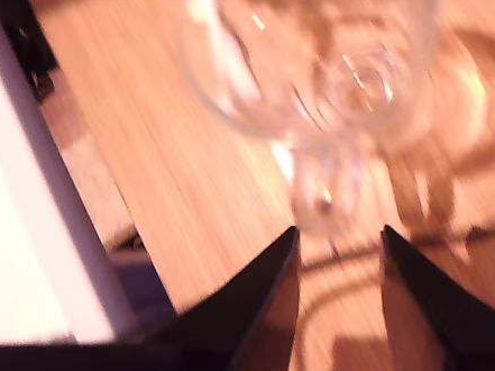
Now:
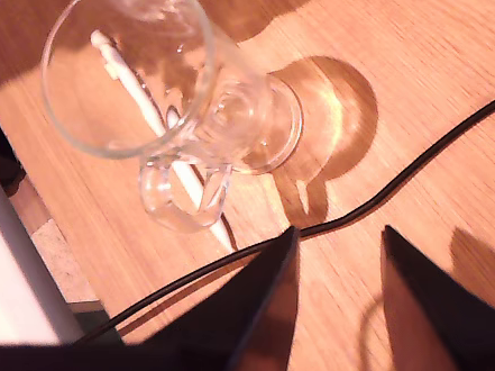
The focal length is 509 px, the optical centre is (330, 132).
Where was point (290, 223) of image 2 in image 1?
[404, 226]
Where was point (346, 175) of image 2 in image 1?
[481, 177]
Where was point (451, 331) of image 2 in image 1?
on the gripper
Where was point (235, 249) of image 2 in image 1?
[332, 246]
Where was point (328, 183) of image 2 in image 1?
[457, 183]
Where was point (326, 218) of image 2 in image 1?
[450, 226]
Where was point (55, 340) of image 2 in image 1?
[100, 319]
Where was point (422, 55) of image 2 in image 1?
out of view
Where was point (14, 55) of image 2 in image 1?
out of view
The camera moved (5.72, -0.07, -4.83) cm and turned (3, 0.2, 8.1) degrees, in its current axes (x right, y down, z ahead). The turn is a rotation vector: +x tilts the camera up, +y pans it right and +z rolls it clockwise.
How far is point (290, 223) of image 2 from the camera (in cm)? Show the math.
In image 1: (404, 226)
Lens distortion: small
Without the rotation = (404, 226) rotated by (-3, -0.2, -8.1) degrees = (417, 242)
Disparity in x = 417 - 290 = 127 px
Pixels from centre = 417 - 330 = 87 px
Depth = (focal length × move right - pixels from centre × move ahead) / disparity = (509 × 5.72 - 87 × (-4.83)) / 127 = (2911.48 - (-420.21)) / 127 = 3331.69 / 127 = 26.2 cm
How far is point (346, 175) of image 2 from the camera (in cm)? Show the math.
In image 1: (481, 177)
Lens distortion: small
Without the rotation = (481, 177) rotated by (-3, -0.2, -8.1) degrees = (487, 182)
Disparity in x = 487 - 346 = 141 px
Pixels from centre = 487 - 330 = 157 px
Depth = (focal length × move right - pixels from centre × move ahead) / disparity = (509 × 5.72 - 157 × (-4.83)) / 141 = (2911.48 - (-758.31)) / 141 = 3669.79 / 141 = 26.0 cm
